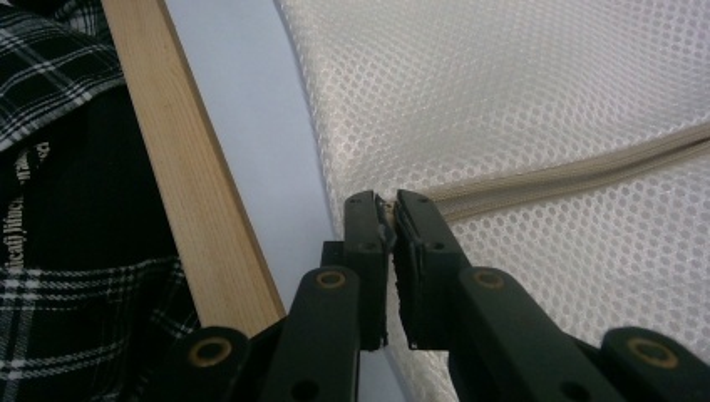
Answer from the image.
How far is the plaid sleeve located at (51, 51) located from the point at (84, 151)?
85 millimetres

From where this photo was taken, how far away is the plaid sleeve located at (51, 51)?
242 millimetres

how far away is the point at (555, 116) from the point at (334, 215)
91 millimetres

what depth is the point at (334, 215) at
131 millimetres

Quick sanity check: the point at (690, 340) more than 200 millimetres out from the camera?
No

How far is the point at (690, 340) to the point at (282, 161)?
139 millimetres

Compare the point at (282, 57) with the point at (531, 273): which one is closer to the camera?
The point at (531, 273)

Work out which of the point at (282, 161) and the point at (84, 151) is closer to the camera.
The point at (282, 161)

